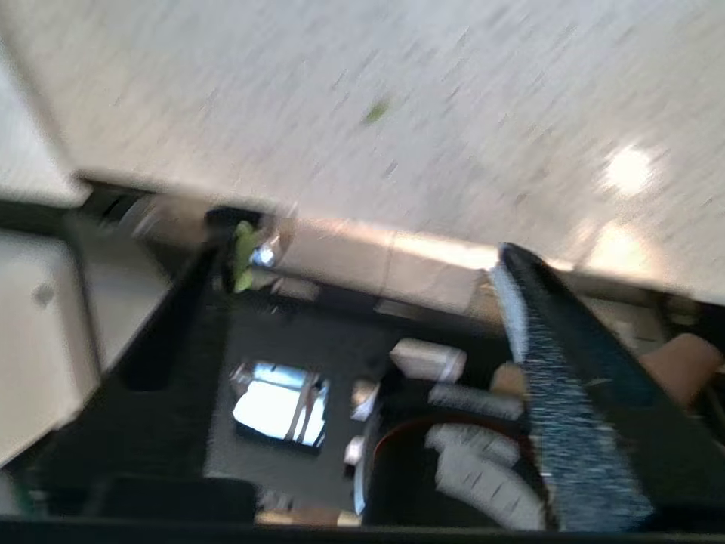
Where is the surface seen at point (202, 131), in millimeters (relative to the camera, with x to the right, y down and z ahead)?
(-64, -56, 188)

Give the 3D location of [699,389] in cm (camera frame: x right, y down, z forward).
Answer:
(67.6, 23.7, 101.8)

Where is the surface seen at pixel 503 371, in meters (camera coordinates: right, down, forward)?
(0.068, 0.048, 0.241)

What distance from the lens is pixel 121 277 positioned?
0.805 feet

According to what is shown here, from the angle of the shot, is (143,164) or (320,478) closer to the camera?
(143,164)

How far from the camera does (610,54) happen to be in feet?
0.48

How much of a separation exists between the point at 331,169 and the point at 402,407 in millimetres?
119

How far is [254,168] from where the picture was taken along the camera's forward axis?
0.20m

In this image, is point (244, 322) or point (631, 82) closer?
point (631, 82)

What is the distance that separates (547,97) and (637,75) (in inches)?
0.98

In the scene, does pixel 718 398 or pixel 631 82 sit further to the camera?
pixel 718 398

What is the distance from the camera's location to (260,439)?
0.29m

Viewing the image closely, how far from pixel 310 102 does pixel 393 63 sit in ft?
0.11

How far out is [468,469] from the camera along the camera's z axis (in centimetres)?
21.1

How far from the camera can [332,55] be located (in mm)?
161

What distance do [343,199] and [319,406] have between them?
5.02 inches

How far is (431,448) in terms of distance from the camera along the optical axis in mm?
220

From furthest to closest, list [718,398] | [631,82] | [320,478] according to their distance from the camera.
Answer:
1. [718,398]
2. [320,478]
3. [631,82]

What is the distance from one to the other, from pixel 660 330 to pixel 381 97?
1255 millimetres

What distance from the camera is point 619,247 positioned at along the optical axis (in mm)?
195

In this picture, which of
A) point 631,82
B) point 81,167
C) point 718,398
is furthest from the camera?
point 718,398

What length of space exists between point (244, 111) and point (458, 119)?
7.8cm

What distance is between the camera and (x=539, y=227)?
193mm
